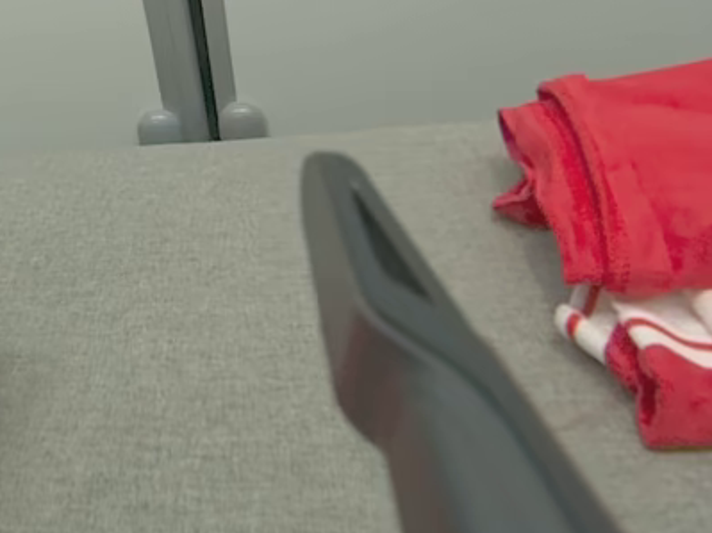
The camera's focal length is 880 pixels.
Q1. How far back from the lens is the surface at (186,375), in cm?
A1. 28.9

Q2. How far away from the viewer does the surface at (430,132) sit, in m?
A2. 0.444

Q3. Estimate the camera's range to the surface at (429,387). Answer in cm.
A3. 8.1

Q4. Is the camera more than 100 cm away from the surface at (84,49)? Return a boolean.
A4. false

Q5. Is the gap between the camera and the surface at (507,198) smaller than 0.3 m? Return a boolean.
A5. false

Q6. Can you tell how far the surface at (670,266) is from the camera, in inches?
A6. 11.4

